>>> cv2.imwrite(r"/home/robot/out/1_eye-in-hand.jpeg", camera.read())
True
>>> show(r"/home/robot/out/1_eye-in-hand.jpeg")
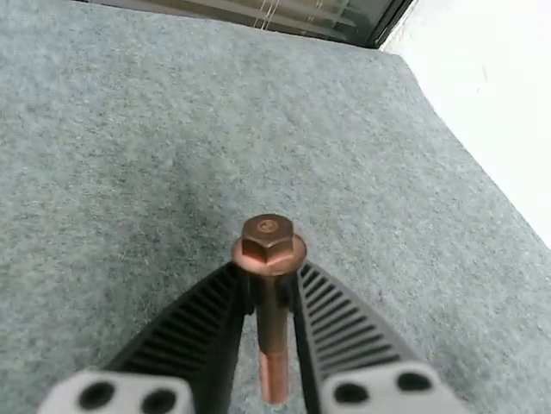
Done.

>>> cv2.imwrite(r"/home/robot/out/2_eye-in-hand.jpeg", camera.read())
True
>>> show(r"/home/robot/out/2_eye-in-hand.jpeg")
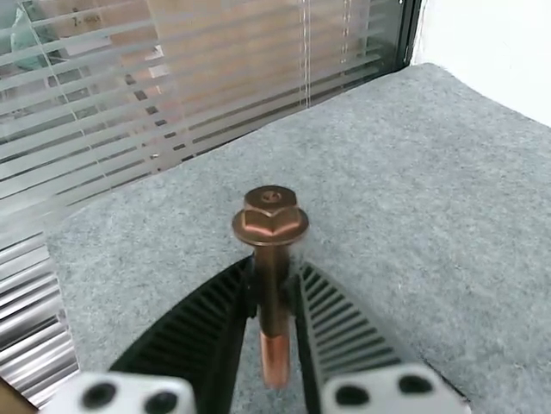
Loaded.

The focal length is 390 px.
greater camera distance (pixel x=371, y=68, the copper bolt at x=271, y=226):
Pixel x=371, y=68
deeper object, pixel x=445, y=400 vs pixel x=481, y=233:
Pixel x=481, y=233
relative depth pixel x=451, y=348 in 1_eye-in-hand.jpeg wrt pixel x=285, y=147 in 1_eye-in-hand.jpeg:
-5.8 cm
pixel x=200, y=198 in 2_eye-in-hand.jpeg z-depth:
44.5 cm
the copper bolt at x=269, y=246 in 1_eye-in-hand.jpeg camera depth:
10.7 cm
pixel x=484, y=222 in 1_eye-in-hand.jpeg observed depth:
39.6 cm
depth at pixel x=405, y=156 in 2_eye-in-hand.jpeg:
46.3 cm
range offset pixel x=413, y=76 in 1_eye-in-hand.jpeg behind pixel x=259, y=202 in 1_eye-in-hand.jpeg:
25.5 cm
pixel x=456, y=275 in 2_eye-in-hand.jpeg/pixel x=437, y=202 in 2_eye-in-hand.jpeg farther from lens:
Pixel x=437, y=202 in 2_eye-in-hand.jpeg
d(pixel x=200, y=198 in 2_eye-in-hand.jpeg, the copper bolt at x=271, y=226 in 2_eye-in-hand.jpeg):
34.3 cm
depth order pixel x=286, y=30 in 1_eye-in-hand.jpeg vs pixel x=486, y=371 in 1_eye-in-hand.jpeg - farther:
Pixel x=286, y=30 in 1_eye-in-hand.jpeg
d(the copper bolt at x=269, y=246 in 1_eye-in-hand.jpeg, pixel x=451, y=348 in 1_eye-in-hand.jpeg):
22.9 cm
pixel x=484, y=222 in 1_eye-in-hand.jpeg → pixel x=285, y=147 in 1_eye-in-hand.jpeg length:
22.4 cm
